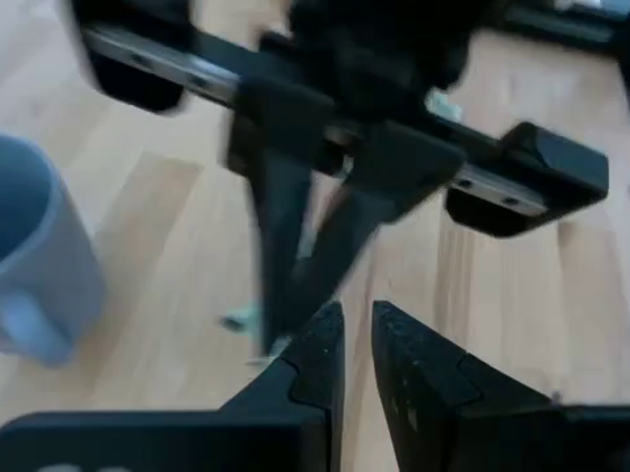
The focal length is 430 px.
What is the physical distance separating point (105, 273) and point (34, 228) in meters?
0.054

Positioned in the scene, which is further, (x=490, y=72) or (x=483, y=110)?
(x=490, y=72)

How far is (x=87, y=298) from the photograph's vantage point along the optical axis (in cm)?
23.3

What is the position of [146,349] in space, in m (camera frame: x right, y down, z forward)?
(-0.100, 0.067, 0.249)

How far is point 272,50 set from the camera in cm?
13.4

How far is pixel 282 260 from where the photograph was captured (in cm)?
12.4

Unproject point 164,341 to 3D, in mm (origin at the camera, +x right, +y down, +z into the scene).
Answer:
(-90, 63, 253)

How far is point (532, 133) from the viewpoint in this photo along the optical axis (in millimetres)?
139

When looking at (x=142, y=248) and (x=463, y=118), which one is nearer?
(x=142, y=248)

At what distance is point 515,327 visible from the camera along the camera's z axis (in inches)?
11.14

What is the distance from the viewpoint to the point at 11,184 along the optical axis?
212 millimetres

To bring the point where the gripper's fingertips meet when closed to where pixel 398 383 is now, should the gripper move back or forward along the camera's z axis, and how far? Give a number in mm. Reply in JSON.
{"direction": "back", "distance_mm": 27}

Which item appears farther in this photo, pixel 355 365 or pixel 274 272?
pixel 355 365

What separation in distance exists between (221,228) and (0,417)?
0.535 ft

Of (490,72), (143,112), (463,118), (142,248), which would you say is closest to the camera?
(142,248)

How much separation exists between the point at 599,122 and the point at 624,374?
0.850 feet

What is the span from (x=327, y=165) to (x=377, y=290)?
142mm

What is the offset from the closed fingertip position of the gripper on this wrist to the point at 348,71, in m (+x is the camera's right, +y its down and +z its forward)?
(0.000, -0.071, 0.022)

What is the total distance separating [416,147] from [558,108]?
37.4 cm

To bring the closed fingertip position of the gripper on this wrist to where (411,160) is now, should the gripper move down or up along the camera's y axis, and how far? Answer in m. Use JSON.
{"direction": "up", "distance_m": 0.043}

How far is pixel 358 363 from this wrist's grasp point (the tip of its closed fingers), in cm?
16.1

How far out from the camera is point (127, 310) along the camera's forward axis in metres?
0.261

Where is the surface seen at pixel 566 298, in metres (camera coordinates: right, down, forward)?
(0.179, 0.044, 0.300)

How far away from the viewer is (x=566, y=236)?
33.2cm

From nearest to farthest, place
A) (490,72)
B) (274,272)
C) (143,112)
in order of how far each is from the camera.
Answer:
1. (274,272)
2. (143,112)
3. (490,72)

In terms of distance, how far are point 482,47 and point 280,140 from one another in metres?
0.426

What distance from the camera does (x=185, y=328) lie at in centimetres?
25.9
